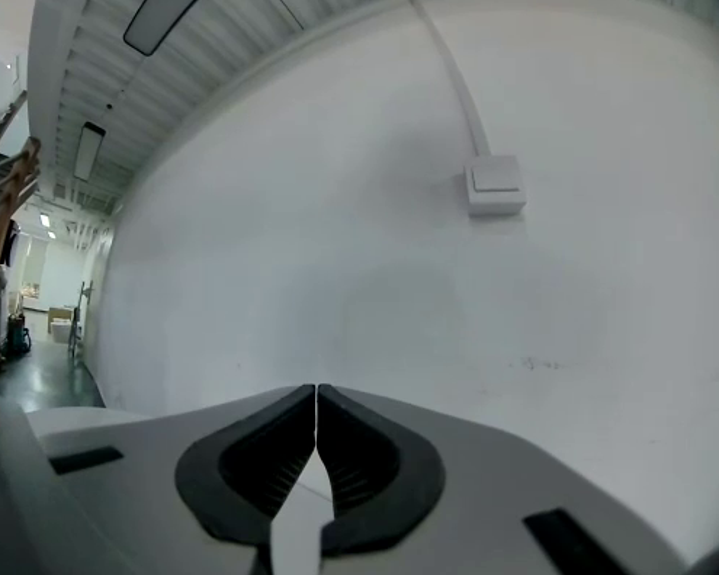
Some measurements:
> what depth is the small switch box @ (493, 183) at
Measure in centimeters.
Maybe 28.8 cm.
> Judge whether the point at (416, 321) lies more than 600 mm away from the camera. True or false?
false
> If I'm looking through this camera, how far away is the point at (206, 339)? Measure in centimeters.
51.2 cm, roughly.
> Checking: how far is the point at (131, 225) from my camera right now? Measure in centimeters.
I'd say 113.5 cm.
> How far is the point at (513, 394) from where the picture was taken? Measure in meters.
About 0.273 m from the camera.
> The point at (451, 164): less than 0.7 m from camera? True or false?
true
